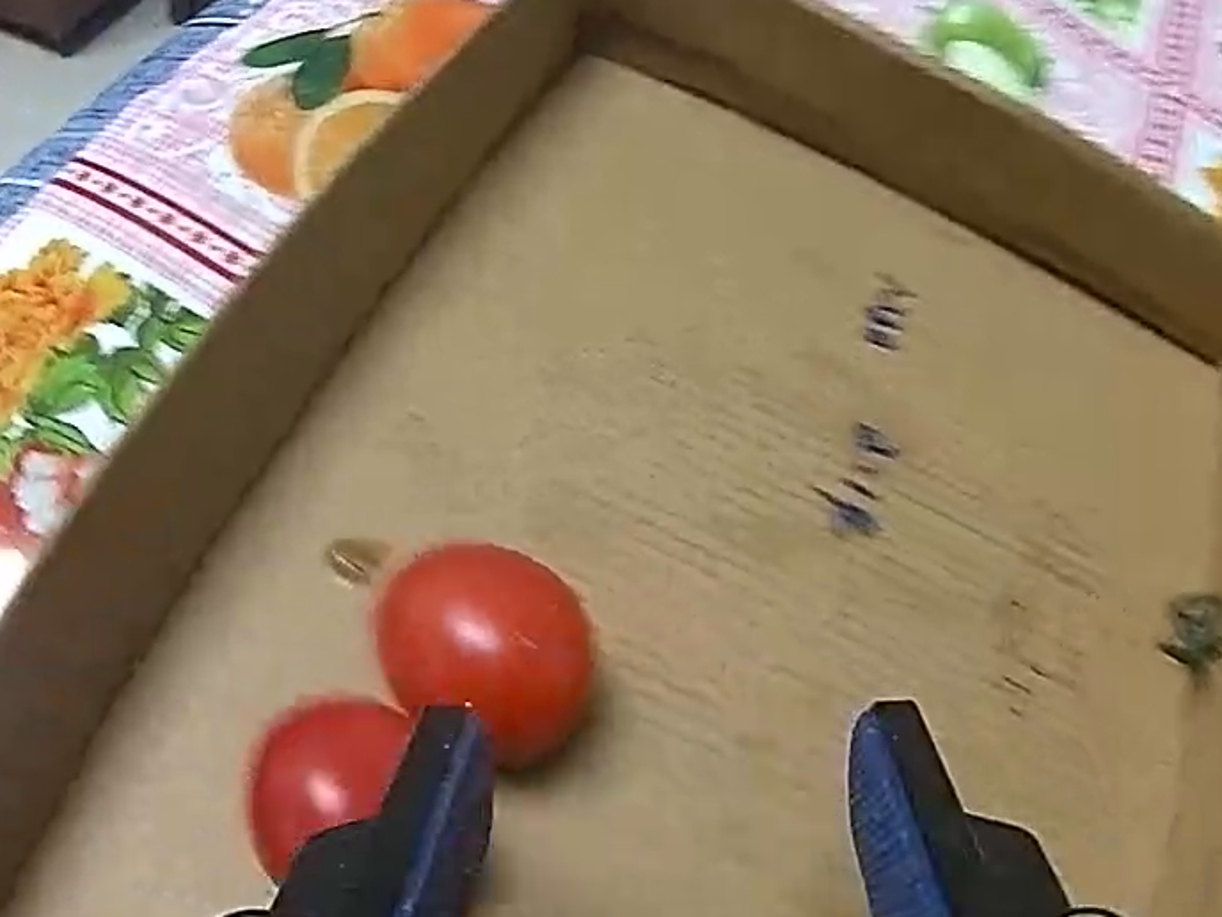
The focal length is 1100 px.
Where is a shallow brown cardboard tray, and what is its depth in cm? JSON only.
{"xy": [686, 258], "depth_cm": 24.1}
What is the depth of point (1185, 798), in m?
0.198
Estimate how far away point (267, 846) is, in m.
0.138
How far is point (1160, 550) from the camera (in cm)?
23.1
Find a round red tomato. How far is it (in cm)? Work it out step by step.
Position in the image: (478, 628)
Endpoints: (387, 583), (587, 703)
Size in the image = √((587 - 387)² + (703 - 583)²) = 233 px
Actual size ≈ 3.5 cm
Depth = focal length · actual size / size in the image = 1100 · 3.5 / 233 = 16.5 cm
